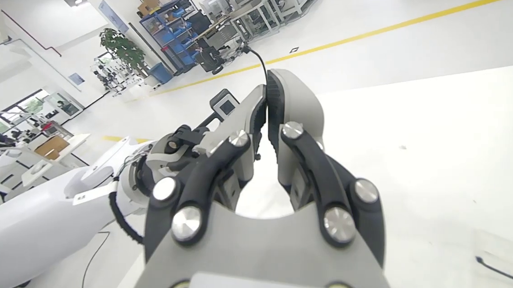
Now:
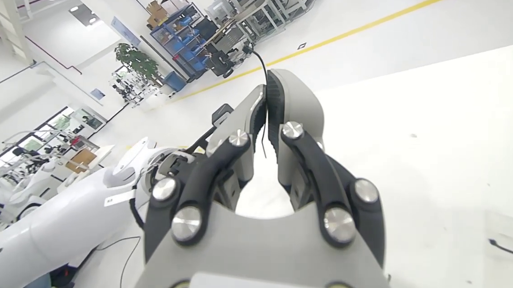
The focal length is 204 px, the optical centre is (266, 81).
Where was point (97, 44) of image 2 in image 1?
[81, 26]
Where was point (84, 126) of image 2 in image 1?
[59, 112]
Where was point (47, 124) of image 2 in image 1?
[17, 106]
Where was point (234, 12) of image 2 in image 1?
[229, 9]
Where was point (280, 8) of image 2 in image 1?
[276, 10]
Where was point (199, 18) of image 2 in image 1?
[192, 11]
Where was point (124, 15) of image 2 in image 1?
out of view
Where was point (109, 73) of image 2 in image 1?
[91, 58]
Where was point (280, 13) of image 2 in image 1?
[275, 15]
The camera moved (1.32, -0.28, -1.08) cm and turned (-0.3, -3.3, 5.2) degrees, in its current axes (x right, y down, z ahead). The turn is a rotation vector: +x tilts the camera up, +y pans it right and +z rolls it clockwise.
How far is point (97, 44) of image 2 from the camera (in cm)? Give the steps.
Match in image 1: (81, 26)
Lens distortion: small
With the camera's turn undone = (81, 26) rotated by (0.3, 3.3, -5.2) degrees = (97, 43)
Parallax in y = 43 − 44 = -1 px, too small to triangulate
Depth by eye ≈ 584.4 cm
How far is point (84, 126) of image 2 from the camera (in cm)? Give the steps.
Match in image 1: (59, 112)
Lens distortion: small
With the camera's turn undone = (59, 112) rotated by (0.3, 3.3, -5.2) degrees = (85, 126)
Parallax in x = 85 − 84 = 1 px, too small to triangulate
Depth by eye ≈ 547.7 cm
